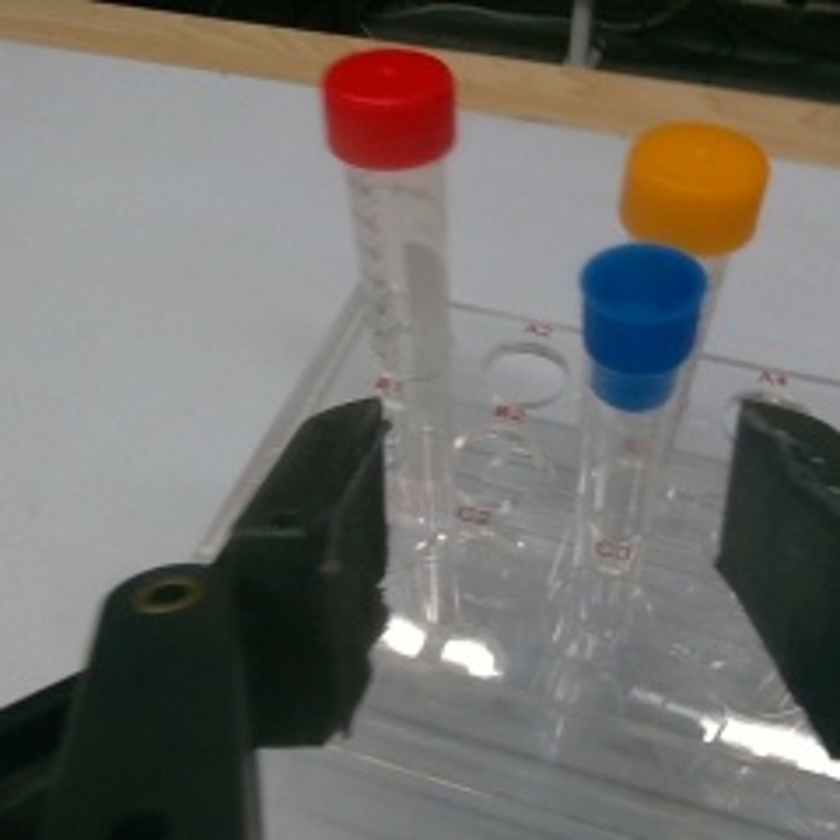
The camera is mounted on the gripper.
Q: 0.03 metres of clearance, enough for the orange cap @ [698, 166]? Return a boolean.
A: true
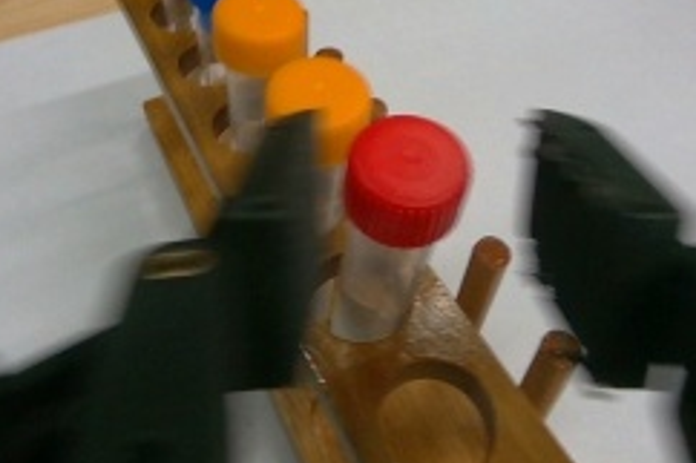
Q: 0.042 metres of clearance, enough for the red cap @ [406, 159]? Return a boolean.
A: true
